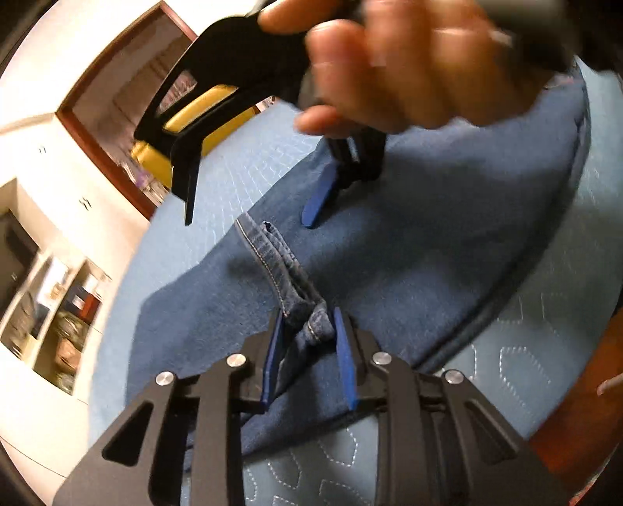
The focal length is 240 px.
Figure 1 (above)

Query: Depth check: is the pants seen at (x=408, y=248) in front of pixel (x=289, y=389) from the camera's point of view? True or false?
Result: false
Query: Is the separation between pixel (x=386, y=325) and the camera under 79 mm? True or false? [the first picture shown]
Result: false
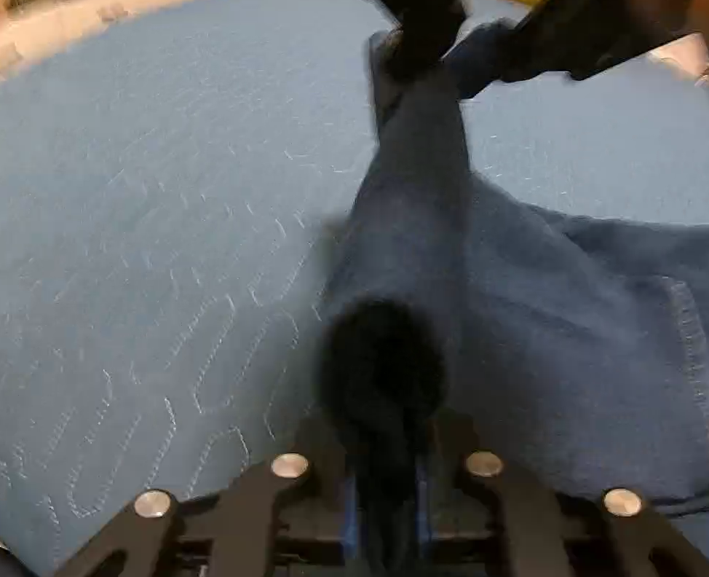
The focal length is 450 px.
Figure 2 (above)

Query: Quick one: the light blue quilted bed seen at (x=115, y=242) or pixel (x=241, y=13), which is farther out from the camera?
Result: Pixel (x=241, y=13) is the more distant one.
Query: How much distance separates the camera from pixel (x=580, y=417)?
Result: Close to 188 mm.
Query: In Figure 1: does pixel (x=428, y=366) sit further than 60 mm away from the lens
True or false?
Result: true
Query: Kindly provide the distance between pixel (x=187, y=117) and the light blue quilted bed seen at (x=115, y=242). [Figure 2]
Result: About 176 mm apart.
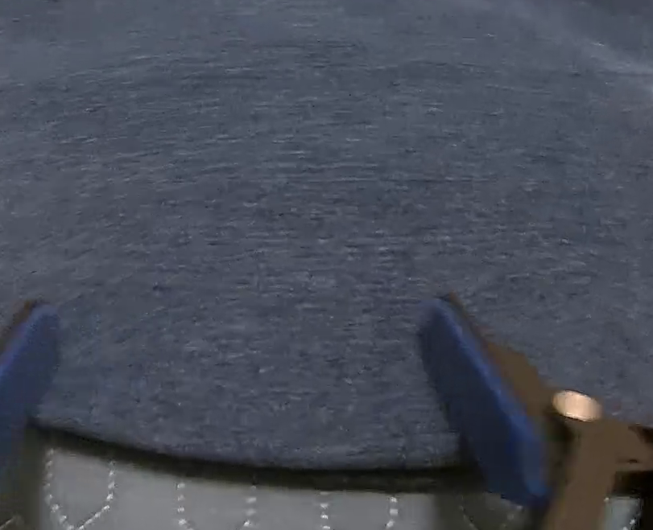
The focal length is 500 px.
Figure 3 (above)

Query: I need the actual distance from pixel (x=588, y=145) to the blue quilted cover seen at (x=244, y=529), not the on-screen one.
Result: approx 162 mm
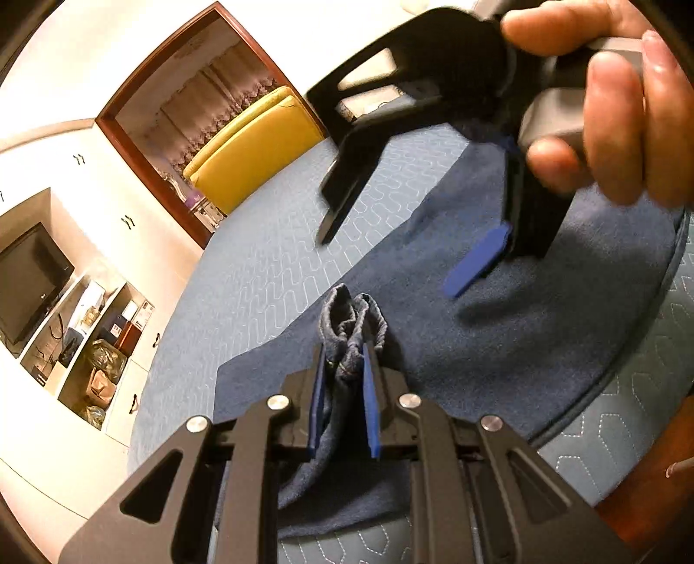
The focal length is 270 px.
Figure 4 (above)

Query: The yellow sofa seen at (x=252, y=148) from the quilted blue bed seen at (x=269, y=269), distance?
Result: Looks like 1222 mm.
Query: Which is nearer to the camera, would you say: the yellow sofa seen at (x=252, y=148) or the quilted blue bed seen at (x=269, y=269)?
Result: The quilted blue bed is in front.
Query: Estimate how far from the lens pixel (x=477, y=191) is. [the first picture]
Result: That's 132 mm.
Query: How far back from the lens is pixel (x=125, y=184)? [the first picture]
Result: I'd say 1905 mm.
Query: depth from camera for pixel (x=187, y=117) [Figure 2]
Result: Looks like 382 mm.
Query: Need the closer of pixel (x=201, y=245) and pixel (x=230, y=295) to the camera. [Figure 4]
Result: The closer one is pixel (x=230, y=295).
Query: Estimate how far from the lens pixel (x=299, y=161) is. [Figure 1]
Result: About 309 mm.
